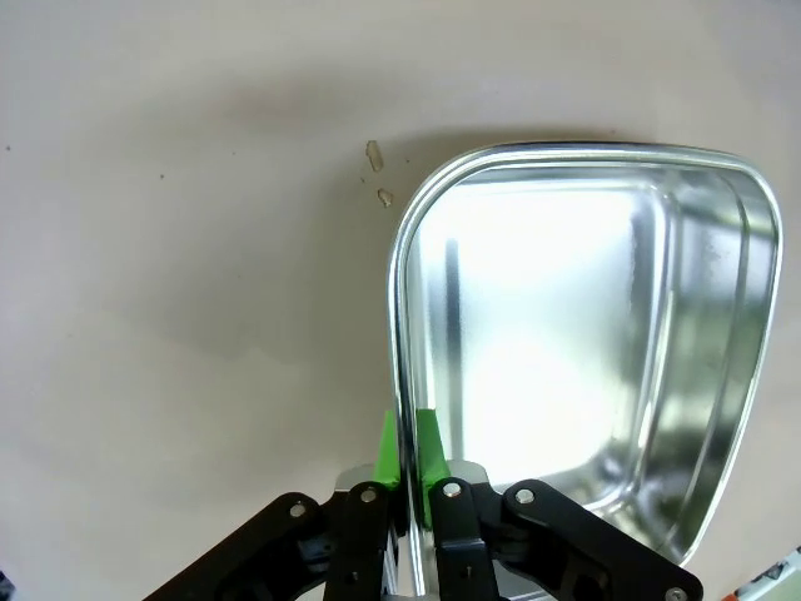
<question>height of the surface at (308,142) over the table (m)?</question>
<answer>0.000</answer>
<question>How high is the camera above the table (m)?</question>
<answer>0.150</answer>
